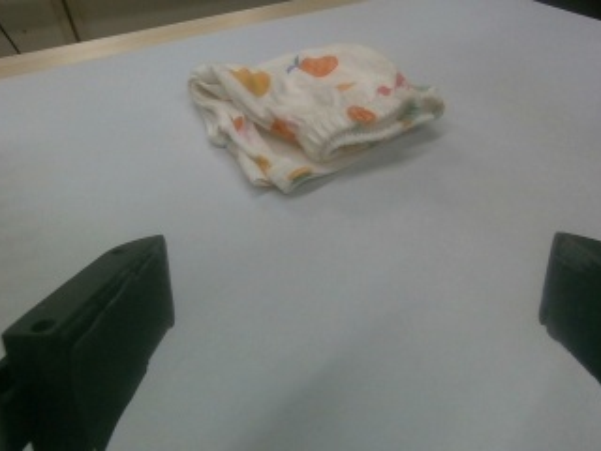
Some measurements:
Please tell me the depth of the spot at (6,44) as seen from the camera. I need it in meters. 1.131 m.
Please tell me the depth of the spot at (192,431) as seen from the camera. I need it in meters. 0.141 m.
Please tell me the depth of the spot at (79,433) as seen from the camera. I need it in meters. 0.061 m.
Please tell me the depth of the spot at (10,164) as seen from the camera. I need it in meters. 0.247 m.
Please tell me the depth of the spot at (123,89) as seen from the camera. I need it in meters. 0.314 m.
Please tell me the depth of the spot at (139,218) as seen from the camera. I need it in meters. 0.215 m.
